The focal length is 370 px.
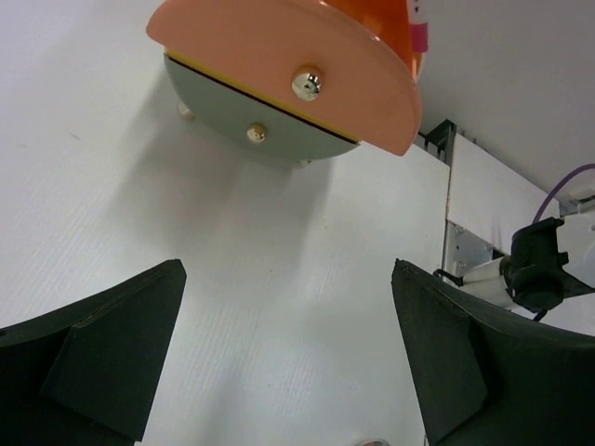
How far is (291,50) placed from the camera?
235 millimetres

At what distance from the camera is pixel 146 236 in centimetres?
36.3

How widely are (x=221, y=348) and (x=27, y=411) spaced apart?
0.30 meters

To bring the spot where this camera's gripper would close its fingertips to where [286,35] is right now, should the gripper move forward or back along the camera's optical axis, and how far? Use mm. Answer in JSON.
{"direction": "forward", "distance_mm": 77}

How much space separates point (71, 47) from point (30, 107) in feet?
0.30

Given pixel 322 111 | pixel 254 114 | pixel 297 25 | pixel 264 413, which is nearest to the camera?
pixel 297 25

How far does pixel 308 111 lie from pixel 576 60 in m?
0.48

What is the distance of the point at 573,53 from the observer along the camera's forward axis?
51.4 cm

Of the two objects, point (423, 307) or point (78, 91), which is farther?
point (78, 91)

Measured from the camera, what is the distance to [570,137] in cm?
62.4

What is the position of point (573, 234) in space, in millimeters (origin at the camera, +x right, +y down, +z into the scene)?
(281, 12, 372)

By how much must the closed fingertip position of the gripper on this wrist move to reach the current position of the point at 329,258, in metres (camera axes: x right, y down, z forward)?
(0.042, 0.025, 0.298)

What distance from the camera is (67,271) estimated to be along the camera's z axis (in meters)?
0.32

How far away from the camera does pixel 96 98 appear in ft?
1.30

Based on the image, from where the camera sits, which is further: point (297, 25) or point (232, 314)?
point (232, 314)

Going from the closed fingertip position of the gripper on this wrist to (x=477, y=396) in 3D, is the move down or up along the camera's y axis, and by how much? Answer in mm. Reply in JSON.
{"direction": "down", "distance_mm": 19}

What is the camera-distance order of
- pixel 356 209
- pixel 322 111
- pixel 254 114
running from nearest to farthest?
pixel 322 111
pixel 254 114
pixel 356 209

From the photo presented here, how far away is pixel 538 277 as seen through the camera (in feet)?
1.29

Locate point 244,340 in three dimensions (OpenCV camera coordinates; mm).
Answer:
(-57, 118, 366)

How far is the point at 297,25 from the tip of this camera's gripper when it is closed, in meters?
0.15

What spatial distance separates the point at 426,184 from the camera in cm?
58.1

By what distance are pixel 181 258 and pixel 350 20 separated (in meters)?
0.27

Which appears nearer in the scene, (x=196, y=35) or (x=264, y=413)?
(x=196, y=35)

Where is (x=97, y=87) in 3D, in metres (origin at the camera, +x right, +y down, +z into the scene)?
(-0.226, -0.151, 0.401)

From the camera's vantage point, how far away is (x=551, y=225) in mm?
396

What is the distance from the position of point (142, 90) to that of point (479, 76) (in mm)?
503

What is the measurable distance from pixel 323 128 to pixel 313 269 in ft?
0.53
